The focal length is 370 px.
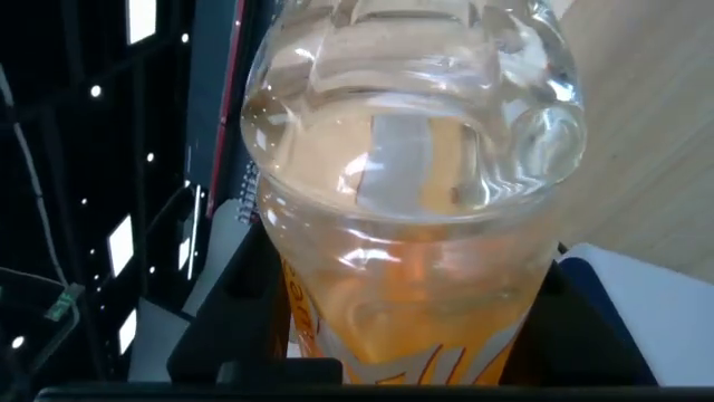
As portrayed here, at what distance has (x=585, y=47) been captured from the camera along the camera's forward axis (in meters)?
0.368
